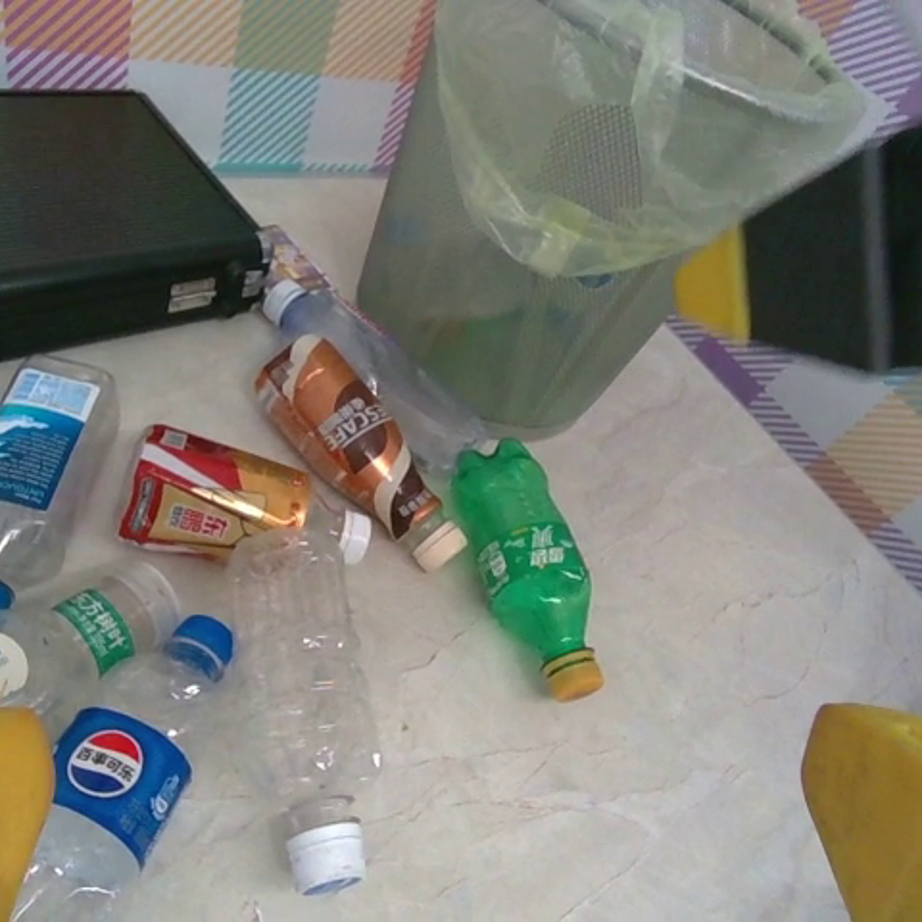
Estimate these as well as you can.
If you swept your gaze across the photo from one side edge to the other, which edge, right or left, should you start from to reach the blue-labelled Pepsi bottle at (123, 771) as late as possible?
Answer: right
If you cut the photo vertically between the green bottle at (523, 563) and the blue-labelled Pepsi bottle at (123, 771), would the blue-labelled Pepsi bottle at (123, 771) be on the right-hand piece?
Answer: no
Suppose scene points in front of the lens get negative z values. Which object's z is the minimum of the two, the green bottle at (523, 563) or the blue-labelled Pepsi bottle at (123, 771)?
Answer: the green bottle
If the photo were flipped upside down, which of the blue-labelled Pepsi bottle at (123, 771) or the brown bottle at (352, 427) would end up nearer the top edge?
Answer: the blue-labelled Pepsi bottle
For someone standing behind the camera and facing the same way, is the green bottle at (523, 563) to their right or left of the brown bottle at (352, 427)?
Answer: right
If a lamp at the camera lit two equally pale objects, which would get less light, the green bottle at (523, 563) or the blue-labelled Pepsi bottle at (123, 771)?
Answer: the green bottle
